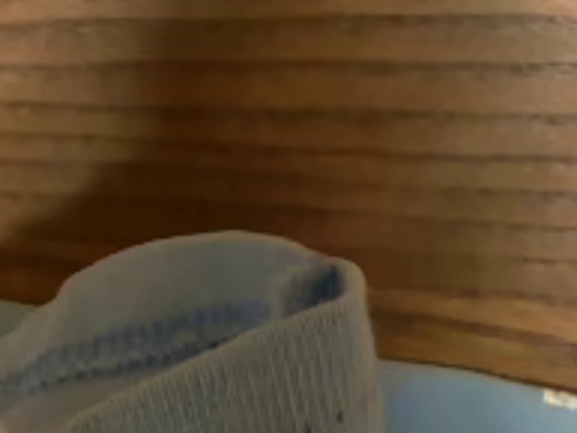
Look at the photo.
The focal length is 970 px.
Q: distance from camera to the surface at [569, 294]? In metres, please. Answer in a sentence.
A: Looking through the camera, the surface at [569, 294] is about 0.169 m away.
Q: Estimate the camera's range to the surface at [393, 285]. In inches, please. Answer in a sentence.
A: The camera sees the surface at [393, 285] at a depth of 6.8 in.
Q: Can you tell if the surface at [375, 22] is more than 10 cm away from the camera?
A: Yep.
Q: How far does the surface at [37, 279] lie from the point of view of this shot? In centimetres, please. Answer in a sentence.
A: Measured from the camera, the surface at [37, 279] is 18.1 cm away.
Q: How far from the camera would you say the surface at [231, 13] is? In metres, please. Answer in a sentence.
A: The depth of the surface at [231, 13] is 0.163 m.
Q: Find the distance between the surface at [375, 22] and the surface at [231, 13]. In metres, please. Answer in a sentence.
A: The direct distance between the surface at [375, 22] and the surface at [231, 13] works out to 0.024 m.
